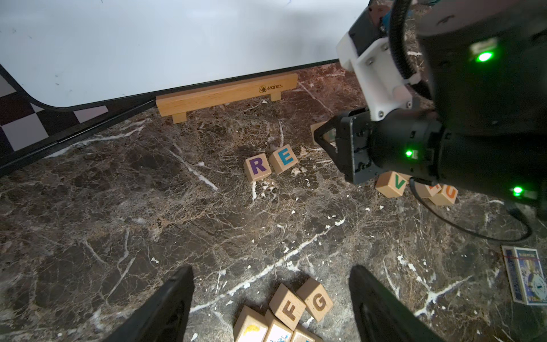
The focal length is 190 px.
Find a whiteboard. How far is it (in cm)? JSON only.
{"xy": [84, 51], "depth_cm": 18.0}
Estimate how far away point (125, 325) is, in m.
0.061
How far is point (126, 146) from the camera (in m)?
0.258
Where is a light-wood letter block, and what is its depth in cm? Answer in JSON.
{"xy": [287, 307], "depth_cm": 23.0}
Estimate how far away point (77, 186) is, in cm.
23.5
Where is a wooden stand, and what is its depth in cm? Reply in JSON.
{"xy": [175, 103], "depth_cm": 23.0}
